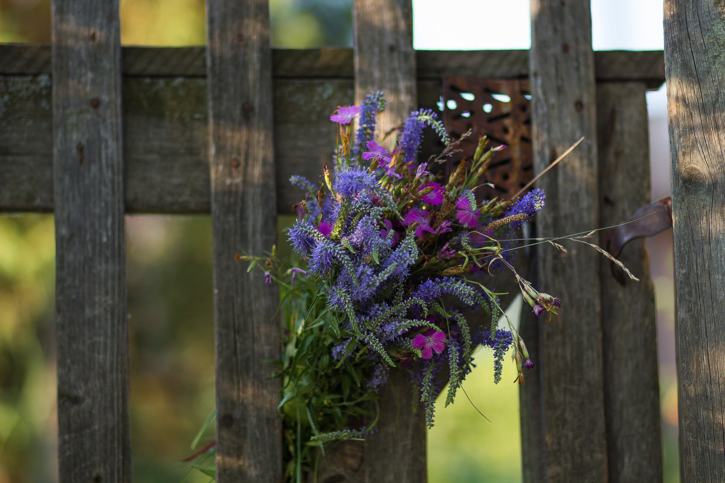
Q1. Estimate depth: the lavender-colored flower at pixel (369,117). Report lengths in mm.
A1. 717 mm

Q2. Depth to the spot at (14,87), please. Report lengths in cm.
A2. 80.0 cm

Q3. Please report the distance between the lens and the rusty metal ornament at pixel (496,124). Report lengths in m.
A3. 0.815 m

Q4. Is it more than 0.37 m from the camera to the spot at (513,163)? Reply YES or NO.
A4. YES

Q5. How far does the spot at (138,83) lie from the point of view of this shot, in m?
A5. 0.807 m

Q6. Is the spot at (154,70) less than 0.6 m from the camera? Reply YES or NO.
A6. NO

